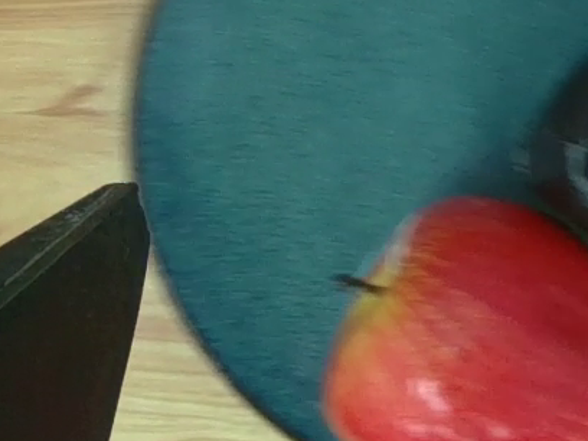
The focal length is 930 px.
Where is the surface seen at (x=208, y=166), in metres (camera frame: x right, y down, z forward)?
(-0.025, -0.017, 0.282)

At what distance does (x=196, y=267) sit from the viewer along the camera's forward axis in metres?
0.29

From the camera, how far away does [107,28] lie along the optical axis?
0.974ft

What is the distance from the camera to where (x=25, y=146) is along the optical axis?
0.32 m

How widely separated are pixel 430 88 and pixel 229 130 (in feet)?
0.20

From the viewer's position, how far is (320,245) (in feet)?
0.94

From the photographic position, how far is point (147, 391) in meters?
0.33

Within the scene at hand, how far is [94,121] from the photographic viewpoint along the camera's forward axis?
0.31 metres

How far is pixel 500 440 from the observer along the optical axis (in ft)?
0.70

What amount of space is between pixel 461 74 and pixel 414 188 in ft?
0.12

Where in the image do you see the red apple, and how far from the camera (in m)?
(476, 361), 0.215 m

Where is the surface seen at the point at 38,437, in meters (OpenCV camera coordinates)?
(-0.028, 0.024, 0.110)

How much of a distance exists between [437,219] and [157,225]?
0.09m

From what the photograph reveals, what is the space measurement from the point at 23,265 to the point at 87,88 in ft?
0.66

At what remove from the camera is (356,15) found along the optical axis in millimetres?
266
